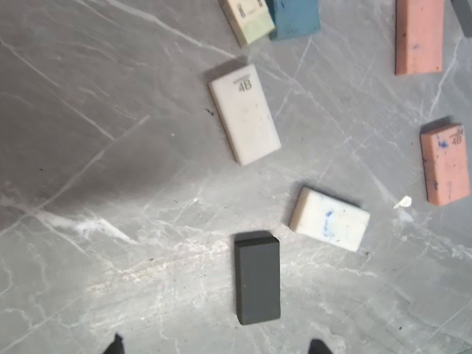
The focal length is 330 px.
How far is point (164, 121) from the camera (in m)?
0.168
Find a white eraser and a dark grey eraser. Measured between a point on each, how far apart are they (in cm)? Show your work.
White eraser: pixel (237, 92), depth ≈ 16.5 cm
Dark grey eraser: pixel (256, 250), depth ≈ 18.2 cm
Difference in the image plane ≈ 7.9 cm
Depth difference = 18.2 - 16.5 = 1.7 cm
Straight-line distance = √(difference in the image plane² + depth difference²) = √(7.9² + 1.7²) = 8.1 cm
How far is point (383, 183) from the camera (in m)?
0.205
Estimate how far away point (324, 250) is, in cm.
20.3
